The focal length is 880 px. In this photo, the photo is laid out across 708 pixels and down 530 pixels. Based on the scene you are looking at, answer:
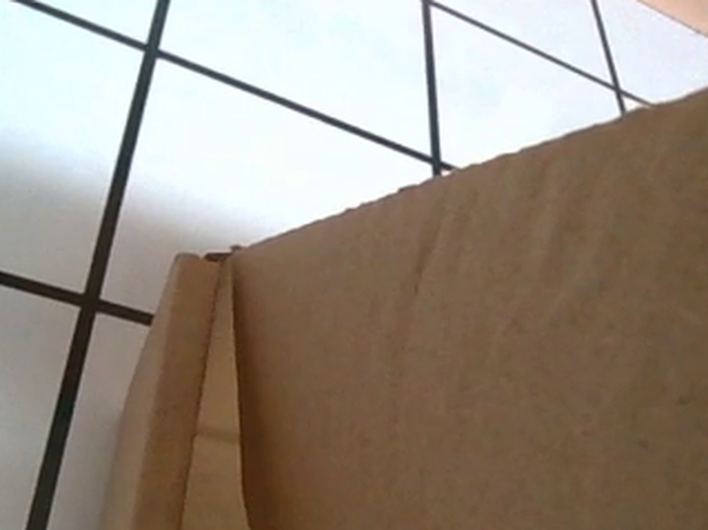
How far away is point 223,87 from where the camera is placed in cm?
28.2

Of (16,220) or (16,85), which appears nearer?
(16,220)

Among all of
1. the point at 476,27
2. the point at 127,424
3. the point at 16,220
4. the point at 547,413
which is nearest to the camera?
the point at 547,413

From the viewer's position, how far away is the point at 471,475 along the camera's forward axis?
0.240 ft

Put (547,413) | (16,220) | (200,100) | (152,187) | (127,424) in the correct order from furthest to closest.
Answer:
(200,100) → (152,187) → (16,220) → (127,424) → (547,413)

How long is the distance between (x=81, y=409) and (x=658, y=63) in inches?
14.03

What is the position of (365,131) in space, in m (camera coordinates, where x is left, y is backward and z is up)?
(-0.004, -0.300, 0.044)

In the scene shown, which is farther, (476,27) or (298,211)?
(476,27)

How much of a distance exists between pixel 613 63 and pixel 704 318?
396 mm

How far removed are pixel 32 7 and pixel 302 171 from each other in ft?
0.295

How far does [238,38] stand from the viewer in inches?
11.86

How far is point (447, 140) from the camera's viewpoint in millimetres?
319

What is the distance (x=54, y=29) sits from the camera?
0.264 metres

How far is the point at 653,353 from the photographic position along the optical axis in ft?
0.182

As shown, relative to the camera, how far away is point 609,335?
0.197ft

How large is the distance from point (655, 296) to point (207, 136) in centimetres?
22.1

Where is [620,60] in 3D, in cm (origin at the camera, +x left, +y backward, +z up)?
(-12.7, -42.6, 9.6)

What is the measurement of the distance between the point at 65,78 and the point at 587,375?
0.732 ft

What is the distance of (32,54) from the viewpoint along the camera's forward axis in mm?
254

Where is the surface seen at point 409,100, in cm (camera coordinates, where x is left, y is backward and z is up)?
(-2.0, -32.5, 5.8)

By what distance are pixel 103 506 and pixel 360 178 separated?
14.1cm

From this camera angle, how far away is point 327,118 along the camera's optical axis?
296 mm
